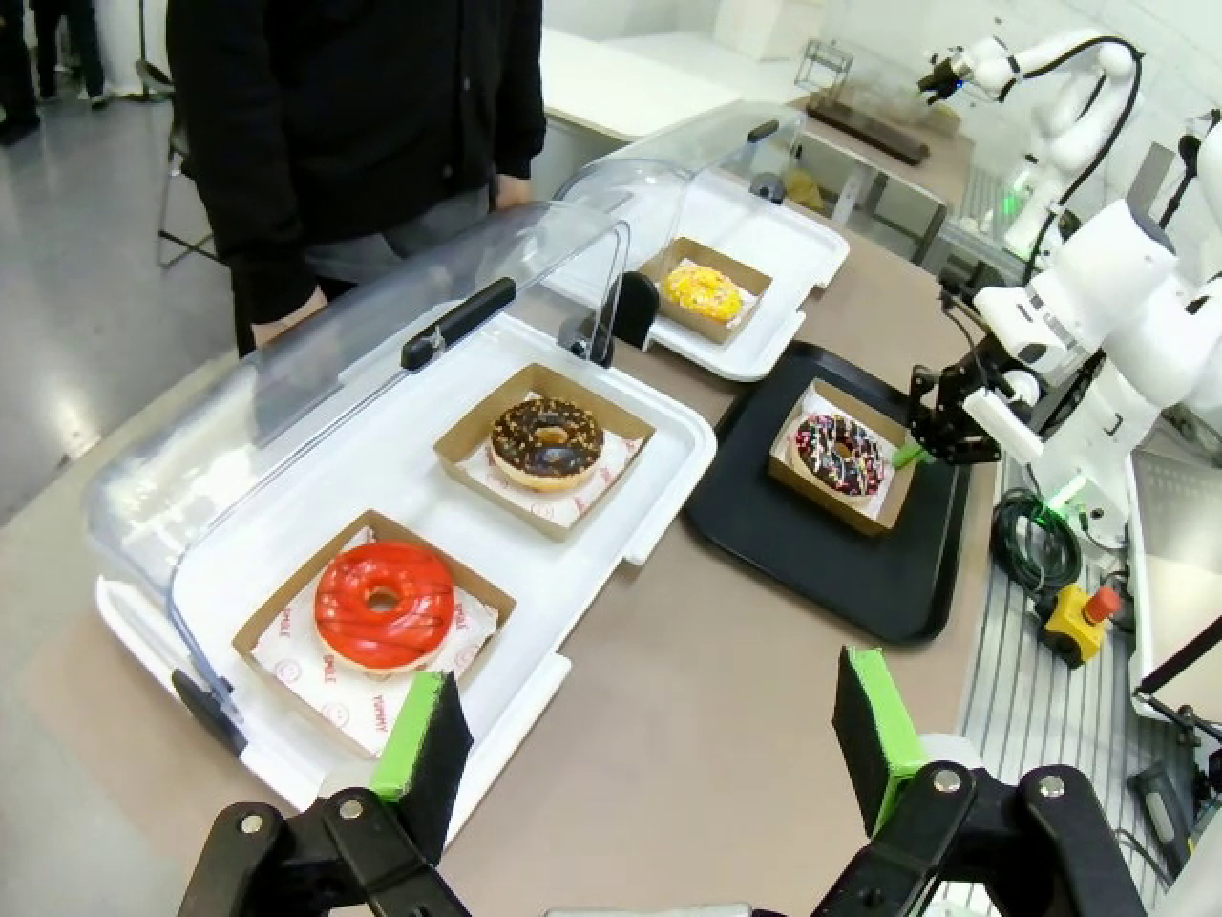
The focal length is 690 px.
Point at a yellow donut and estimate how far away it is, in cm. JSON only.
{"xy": [701, 291], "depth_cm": 76.6}
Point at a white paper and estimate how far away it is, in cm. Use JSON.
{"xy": [358, 702], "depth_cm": 41.2}
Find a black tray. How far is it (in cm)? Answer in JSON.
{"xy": [888, 583], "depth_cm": 58.2}
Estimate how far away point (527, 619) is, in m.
0.48
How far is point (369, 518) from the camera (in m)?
0.48
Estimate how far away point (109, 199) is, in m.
2.09
